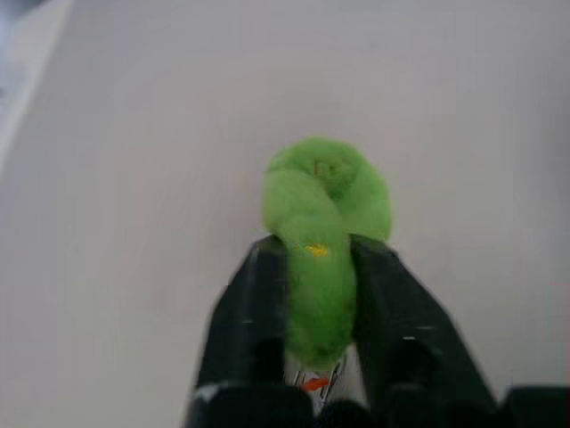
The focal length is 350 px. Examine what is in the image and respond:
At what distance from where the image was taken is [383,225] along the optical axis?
4.30 inches

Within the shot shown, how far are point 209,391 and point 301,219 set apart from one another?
46mm

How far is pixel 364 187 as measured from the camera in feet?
0.361

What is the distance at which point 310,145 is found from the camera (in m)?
0.112

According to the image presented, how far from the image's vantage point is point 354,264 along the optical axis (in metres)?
0.084

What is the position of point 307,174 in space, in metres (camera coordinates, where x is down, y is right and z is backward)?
(-0.012, 0.007, -0.106)

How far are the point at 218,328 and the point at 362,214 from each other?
0.058 m

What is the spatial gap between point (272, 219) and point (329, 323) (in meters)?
0.032

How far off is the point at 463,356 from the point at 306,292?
0.032 m

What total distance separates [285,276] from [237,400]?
0.028 meters

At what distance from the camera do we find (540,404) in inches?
2.00

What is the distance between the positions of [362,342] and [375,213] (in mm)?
45

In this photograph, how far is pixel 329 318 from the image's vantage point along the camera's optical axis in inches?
2.98

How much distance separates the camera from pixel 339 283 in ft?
0.256

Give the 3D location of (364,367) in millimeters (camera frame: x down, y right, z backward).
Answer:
(31, 16, -72)

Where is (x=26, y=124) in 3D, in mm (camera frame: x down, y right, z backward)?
(-115, -325, -436)

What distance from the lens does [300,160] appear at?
109mm

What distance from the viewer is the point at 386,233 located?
0.110 metres
